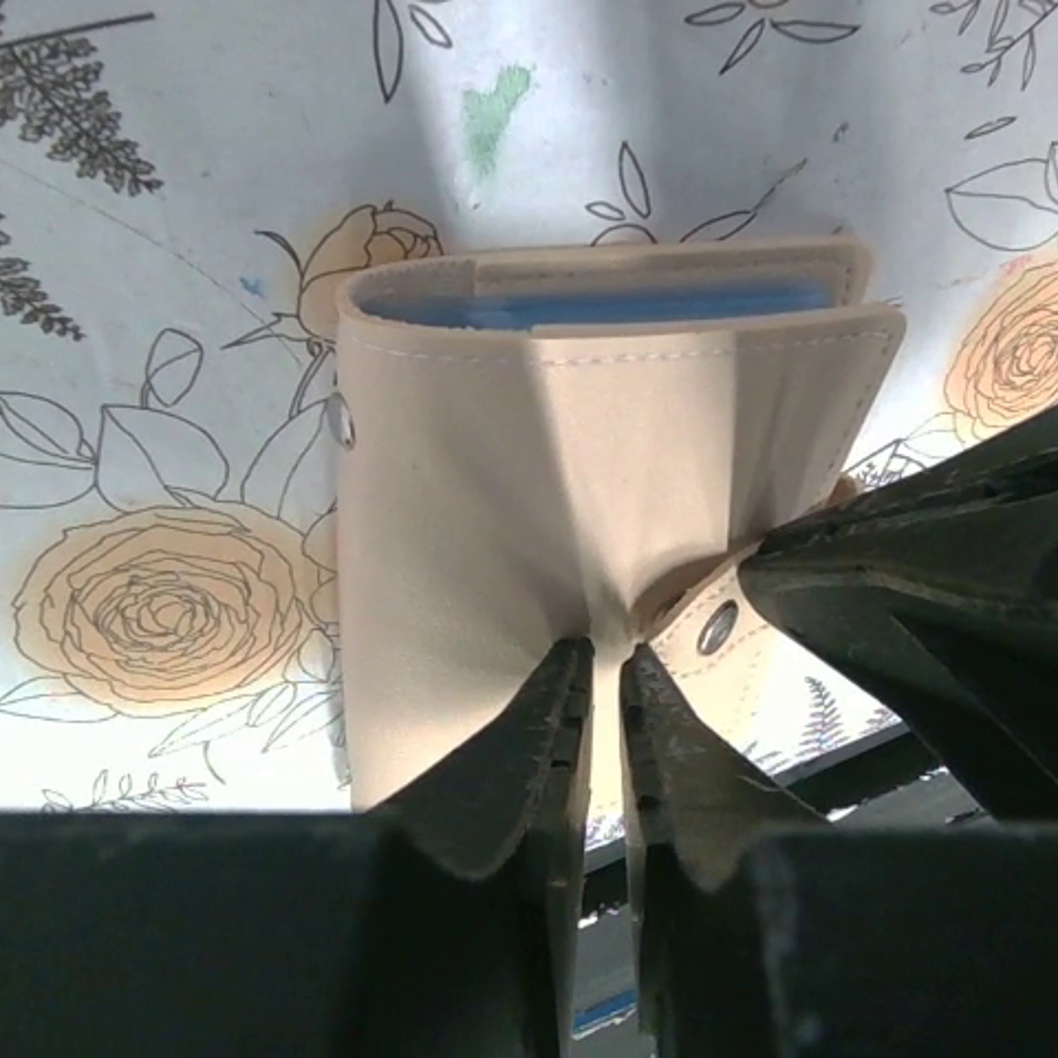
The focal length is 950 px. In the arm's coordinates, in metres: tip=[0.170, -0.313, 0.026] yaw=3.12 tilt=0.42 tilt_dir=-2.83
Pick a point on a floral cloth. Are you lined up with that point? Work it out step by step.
Floral cloth: pixel (36, 208)
Spot straight below the gripper: (565, 590)
Offset right in the image ≈ -0.055 m
Offset up in the image ≈ 0.075 m
Image right, in the arm's axes = (cos(yaw), sin(yaw)) = (cos(3.12), sin(3.12)) = (-1.000, 0.022)
Image up, in the arm's axes = (-sin(yaw), cos(yaw)) = (-0.022, -1.000)
Move = offset right * image right + offset up * image up = -0.055 * (-1.000, 0.022) + 0.075 * (-0.022, -1.000) = (0.053, -0.076) m
Target = tip + move = (0.170, -0.313) + (0.053, -0.076) = (0.223, -0.389) m
Distance to move = sqrt(0.053^2 + (-0.076)^2) = 0.093 m
Lined up (within 0.02 m)? 0.093 >= 0.02, so no
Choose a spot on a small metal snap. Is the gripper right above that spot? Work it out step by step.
Small metal snap: pixel (717, 629)
Spot straight below the gripper: (565, 590)
Offset right in the image ≈ 0.021 m
Offset up in the image ≈ -0.005 m
Image right, in the arm's axes = (cos(yaw), sin(yaw)) = (cos(3.12), sin(3.12)) = (-1.000, 0.022)
Image up, in the arm's axes = (-sin(yaw), cos(yaw)) = (-0.022, -1.000)
Move = offset right * image right + offset up * image up = 0.021 * (-1.000, 0.022) + (-0.005) * (-0.022, -1.000) = (-0.021, 0.005) m
Target = tip + move = (0.170, -0.313) + (-0.021, 0.005) = (0.149, -0.308) m
Distance to move = sqrt((-0.021)^2 + 0.005^2) = 0.022 m
Lined up (within 0.02 m)? 0.022 >= 0.02, so no
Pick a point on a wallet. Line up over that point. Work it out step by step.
Wallet: pixel (607, 395)
Spot straight below the gripper: (565, 590)
Offset right in the image ≈ -0.001 m
Offset up in the image ≈ 0.050 m
Image right, in the arm's axes = (cos(yaw), sin(yaw)) = (cos(3.12), sin(3.12)) = (-1.000, 0.022)
Image up, in the arm's axes = (-sin(yaw), cos(yaw)) = (-0.022, -1.000)
Move = offset right * image right + offset up * image up = -0.001 * (-1.000, 0.022) + 0.050 * (-0.022, -1.000) = (0.000, -0.050) m
Target = tip + move = (0.170, -0.313) + (0.000, -0.050) = (0.170, -0.363) m
Distance to move = sqrt(0.000^2 + (-0.050)^2) = 0.050 m
Lined up already (within 0.02 m)? 0.050 >= 0.02, so no
